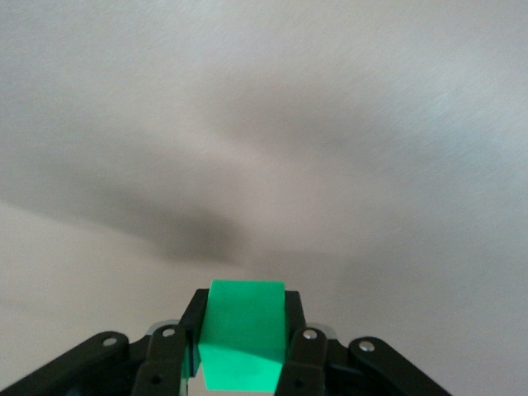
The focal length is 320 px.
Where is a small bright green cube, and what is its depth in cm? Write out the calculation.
Pixel: (242, 337)
Opposite edges: (201, 335), (285, 336)
Size in the image = sqrt((285 - 201)^2 + (336 - 335)^2) = 84 px
True size: about 3.3 cm
Depth = focal length * true size / size in the image = 320 * 3.3 / 84 = 12.6 cm
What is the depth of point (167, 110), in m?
0.173
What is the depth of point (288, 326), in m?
0.129
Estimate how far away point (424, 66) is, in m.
0.158
